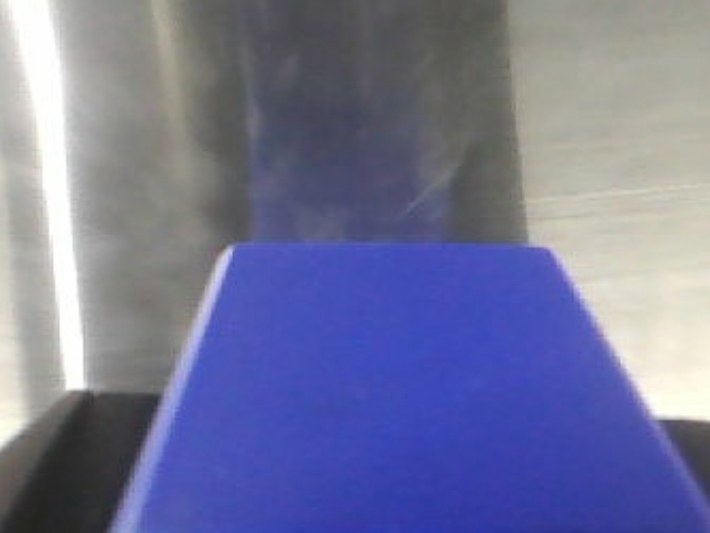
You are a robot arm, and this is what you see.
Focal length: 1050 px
depth diff the point at column 323, row 9 - the point at column 521, row 348 - 10.4 cm.
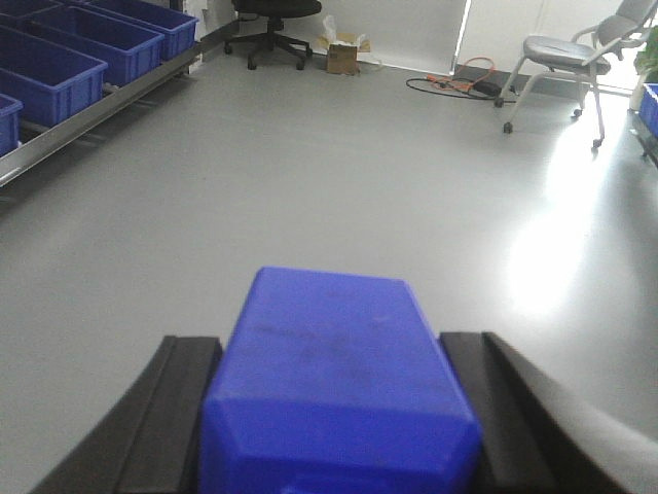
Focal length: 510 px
depth diff the point at column 423, row 174 - the point at column 548, row 259 - 48.9 cm.
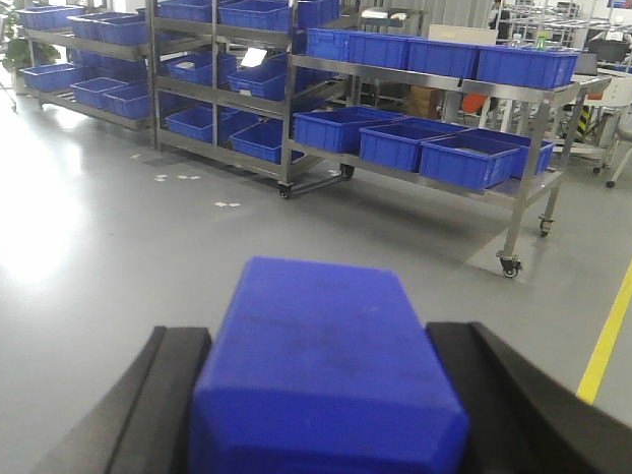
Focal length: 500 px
depth diff the point at column 474, row 240 - the point at column 621, row 329 - 69.8 cm.
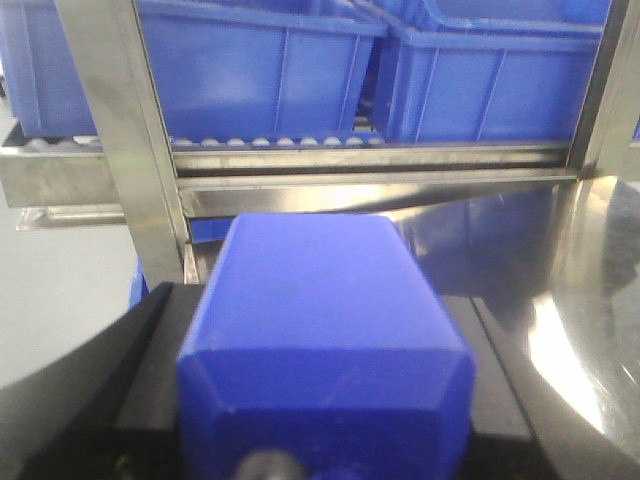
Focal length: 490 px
depth diff the point at column 131, row 201 - the point at column 245, row 292 - 48.4 cm.
